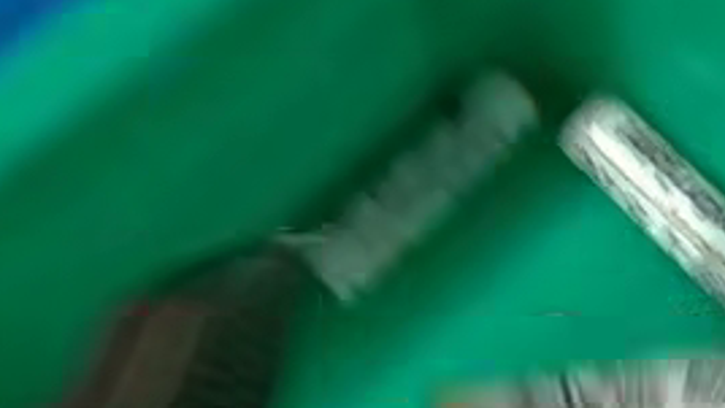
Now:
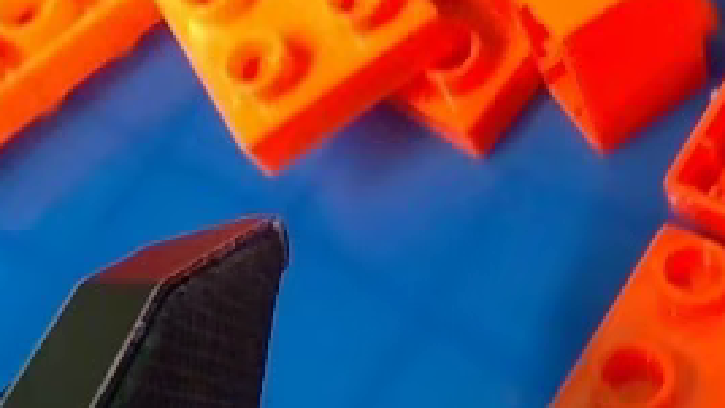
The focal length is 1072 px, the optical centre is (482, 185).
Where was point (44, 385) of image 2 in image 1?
on the gripper
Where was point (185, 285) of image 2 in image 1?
on the gripper
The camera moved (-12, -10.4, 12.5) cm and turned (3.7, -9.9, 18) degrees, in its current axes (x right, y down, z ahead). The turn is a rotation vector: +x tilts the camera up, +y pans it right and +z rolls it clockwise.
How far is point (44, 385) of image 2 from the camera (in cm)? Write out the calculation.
Same point in image 1: it moves with the camera, so can't triangulate
Depth by eye ≈ 6.9 cm
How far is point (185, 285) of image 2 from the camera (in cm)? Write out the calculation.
Same point in image 1: it moves with the camera, so can't triangulate
Depth by eye ≈ 7.9 cm
